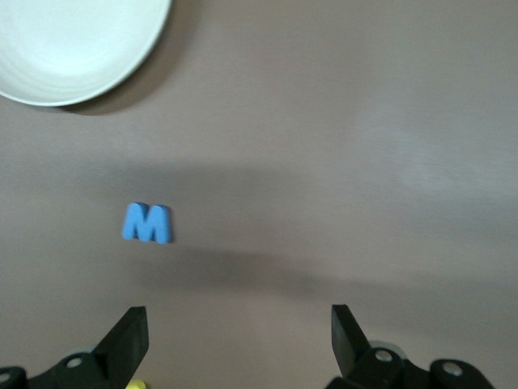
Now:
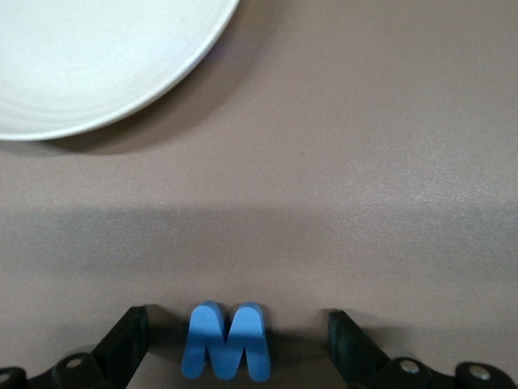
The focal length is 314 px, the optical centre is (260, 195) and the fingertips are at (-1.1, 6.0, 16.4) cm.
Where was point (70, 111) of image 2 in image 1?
[66, 87]
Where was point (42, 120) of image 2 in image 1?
[50, 91]
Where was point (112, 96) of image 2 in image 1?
[90, 80]
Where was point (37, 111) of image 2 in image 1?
[47, 85]
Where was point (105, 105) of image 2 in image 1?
[86, 86]
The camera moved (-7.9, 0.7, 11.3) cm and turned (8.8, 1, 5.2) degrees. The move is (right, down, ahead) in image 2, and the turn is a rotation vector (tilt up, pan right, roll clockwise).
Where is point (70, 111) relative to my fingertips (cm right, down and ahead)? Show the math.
Same point in image 1: (66, 87)
Lens distortion: small
Corrected for the turn = (66, 87) rotated by (-8.8, -1, -5.2) degrees = (59, 155)
Shift in y = 155 - 111 = 44 px
Pixels from centre = 155 - 195 = -40 px
Depth = (focal length × move down - pixels from centre × move ahead) / shift = (314 × 0.7 - (-40) × 11.3) / 44 = (219.8 - (-452)) / 44 = 671.8 / 44 = 15.3 cm
Right of the camera ≈ -9.4 cm
Down from the camera ≈ -4.2 cm
Offset = (right, down, depth) - fingertips = (-9.4, -4.2, 15.3) - (-1.1, 6.0, 16.4) = (-8.3, -10.2, -1.1) cm
If I closed now, would that point be between the fingertips? no
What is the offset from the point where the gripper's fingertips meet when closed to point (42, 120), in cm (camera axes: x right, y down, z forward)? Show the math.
Same point in image 1: (50, 91)
Lens distortion: small
Corrected for the turn = (50, 91) rotated by (-8.8, -1, -5.2) degrees = (43, 160)
Shift in y = 160 - 120 = 40 px
Pixels from centre = 160 - 195 = -35 px
Depth = (focal length × move down - pixels from centre × move ahead) / shift = (314 × 0.7 - (-35) × 11.3) / 40 = (219.8 - (-395.5)) / 40 = 615.3 / 40 = 15.4 cm
Right of the camera = (x - centre x) × depth / focal length = (42 - 260) × 15.4 / 314 = -10.7 cm
Down from the camera = (y - centre y) × depth / focal length = (120 - 195) × 15.4 / 314 = -3.7 cm
Offset = (right, down, depth) - fingertips = (-10.7, -3.7, 15.4) - (-1.1, 6.0, 16.4) = (-9.6, -9.7, -1.0) cm
If I closed now, would that point be between the fingertips? no
